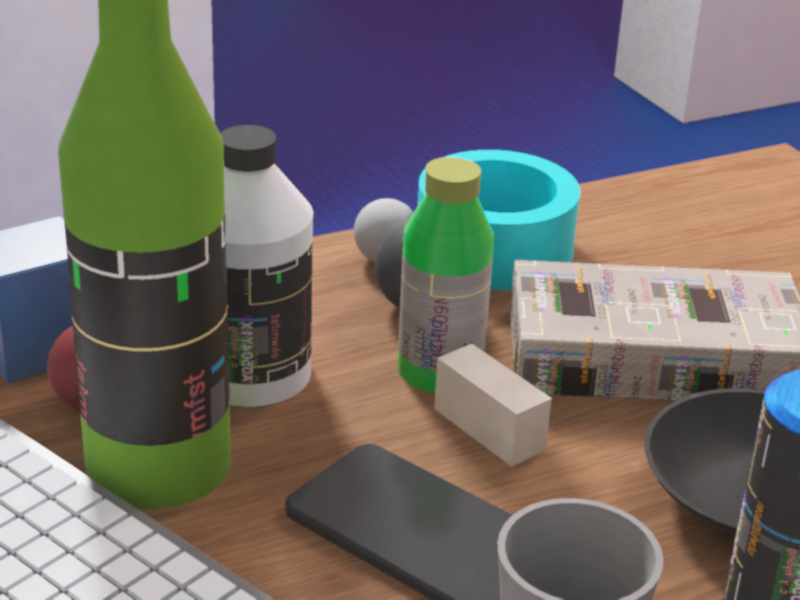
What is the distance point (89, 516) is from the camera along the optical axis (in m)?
0.735

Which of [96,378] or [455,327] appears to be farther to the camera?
[455,327]

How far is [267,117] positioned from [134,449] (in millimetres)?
1901

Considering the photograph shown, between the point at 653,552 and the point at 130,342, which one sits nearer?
the point at 653,552

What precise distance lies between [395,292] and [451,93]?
185.3 centimetres

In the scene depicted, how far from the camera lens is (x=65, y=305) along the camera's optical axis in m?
0.852

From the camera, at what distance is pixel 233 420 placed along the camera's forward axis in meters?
0.835

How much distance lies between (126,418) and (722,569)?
11.90 inches

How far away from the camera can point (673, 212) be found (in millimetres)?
1066

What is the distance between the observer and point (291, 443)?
32.25 inches

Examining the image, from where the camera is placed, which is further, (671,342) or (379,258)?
(379,258)

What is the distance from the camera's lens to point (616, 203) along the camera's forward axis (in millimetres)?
1074

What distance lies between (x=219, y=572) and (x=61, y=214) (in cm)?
139.1

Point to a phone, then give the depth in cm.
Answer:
(405, 523), 75.3 cm

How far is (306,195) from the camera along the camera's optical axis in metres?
2.366

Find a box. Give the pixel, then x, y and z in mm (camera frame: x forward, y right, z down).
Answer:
(651, 329), at (862, 143, 17)

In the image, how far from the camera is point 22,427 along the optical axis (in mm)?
822

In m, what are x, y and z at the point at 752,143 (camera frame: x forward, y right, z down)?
(2.595, 0.605, -0.269)

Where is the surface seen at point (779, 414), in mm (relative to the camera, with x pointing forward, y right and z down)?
(632, 159, 48)
